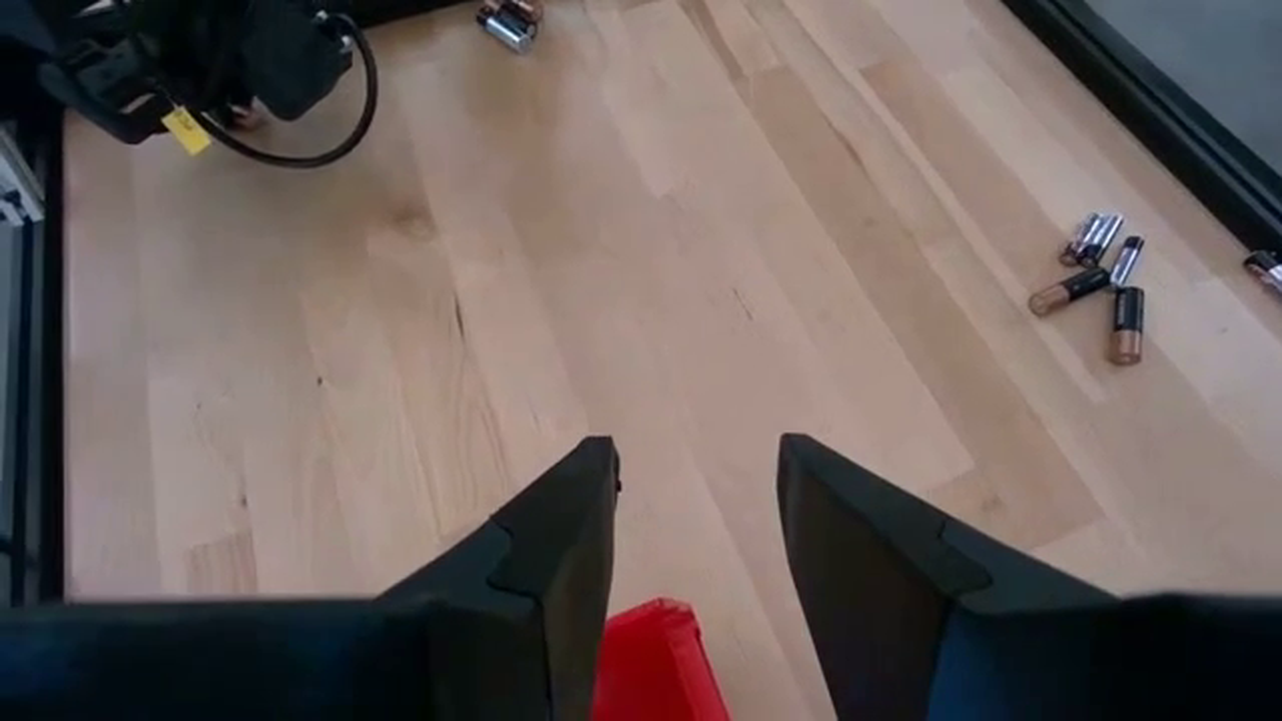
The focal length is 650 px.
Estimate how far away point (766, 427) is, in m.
0.366
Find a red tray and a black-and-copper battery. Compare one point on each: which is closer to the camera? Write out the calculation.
Red tray: pixel (656, 681), depth ≈ 30.5 cm
Black-and-copper battery: pixel (1088, 281), depth ≈ 39.2 cm
Comparison: 30.5 < 39.2
Closer: red tray
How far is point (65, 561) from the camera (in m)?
0.341
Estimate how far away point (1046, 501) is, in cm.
34.5
